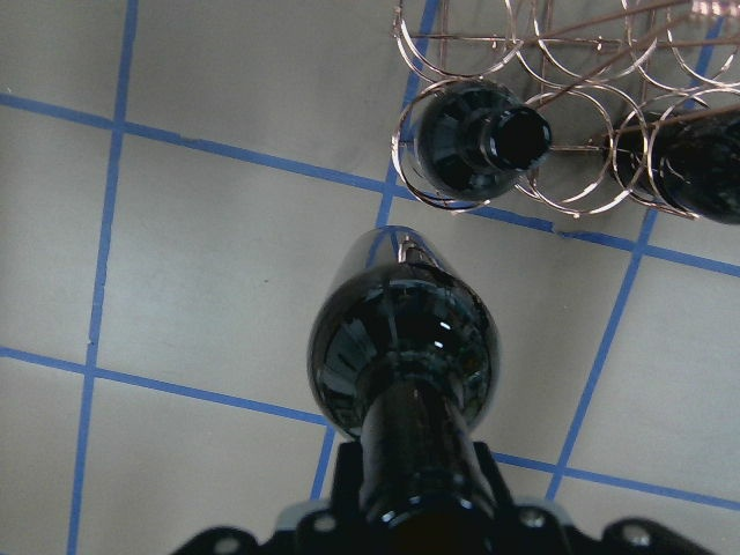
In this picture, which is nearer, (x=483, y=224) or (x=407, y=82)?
(x=407, y=82)

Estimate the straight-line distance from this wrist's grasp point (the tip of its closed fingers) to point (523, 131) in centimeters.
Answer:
14.4

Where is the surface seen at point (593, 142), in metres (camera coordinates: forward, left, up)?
(0.466, -0.189, 0.115)

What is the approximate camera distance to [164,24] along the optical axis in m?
0.45

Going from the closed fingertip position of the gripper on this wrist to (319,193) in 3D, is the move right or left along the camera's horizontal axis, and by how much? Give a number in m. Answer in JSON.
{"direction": "left", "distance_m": 0.063}

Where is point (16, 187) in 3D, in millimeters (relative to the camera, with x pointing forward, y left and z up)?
(482, 327, 78)

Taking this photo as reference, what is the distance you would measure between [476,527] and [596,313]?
0.45m

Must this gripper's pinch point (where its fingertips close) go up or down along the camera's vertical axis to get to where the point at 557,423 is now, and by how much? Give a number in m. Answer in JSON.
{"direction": "down", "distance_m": 0.090}

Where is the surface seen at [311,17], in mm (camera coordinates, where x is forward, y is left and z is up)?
(447, 55, 214)

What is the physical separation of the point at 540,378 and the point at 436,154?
0.996ft

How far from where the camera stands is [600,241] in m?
0.49

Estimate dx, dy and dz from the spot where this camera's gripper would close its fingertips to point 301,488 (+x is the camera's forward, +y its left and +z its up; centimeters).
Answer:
(39.7, 9.0, -16.3)

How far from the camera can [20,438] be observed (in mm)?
544

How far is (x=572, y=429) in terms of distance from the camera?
0.54 metres

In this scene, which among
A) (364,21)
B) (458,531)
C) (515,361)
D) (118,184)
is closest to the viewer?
(458,531)

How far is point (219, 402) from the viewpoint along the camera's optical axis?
0.53 metres

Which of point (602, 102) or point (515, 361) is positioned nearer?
point (602, 102)

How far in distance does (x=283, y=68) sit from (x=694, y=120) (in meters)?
0.32

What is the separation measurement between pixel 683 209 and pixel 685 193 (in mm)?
24

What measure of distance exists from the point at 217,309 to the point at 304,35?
259 mm

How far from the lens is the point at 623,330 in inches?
20.16

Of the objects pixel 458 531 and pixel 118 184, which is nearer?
pixel 458 531

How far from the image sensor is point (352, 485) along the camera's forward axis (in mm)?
131

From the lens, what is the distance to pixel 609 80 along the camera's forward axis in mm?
453

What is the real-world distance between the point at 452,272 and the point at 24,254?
455mm

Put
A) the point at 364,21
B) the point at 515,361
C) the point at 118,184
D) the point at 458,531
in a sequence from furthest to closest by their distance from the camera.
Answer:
the point at 515,361 → the point at 118,184 → the point at 364,21 → the point at 458,531

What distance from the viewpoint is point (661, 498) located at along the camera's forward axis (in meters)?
0.56
